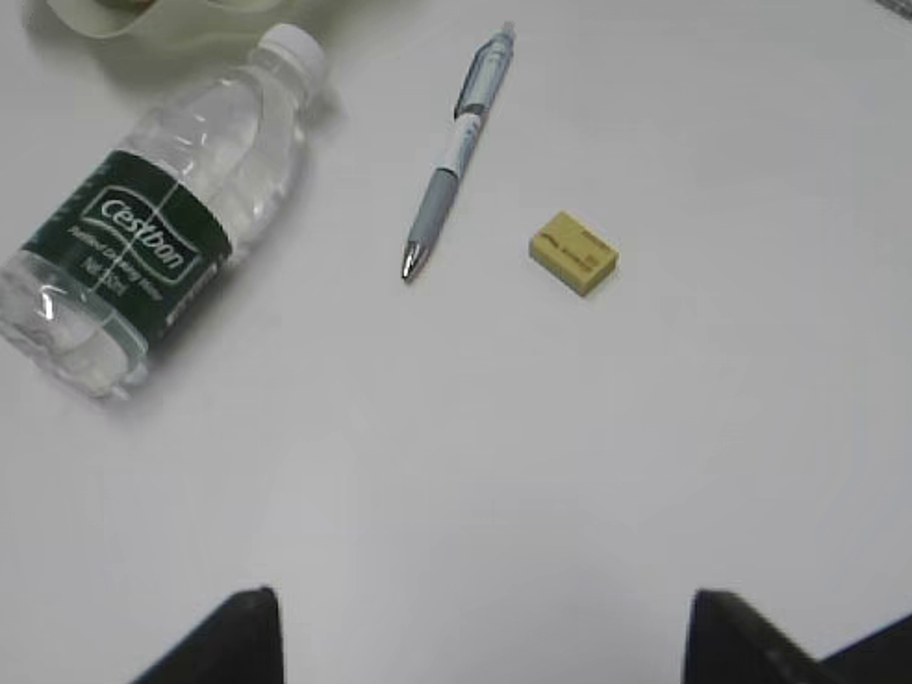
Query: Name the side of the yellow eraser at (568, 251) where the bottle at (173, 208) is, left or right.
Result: Left
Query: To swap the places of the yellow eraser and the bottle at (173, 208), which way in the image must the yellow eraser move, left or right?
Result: Left
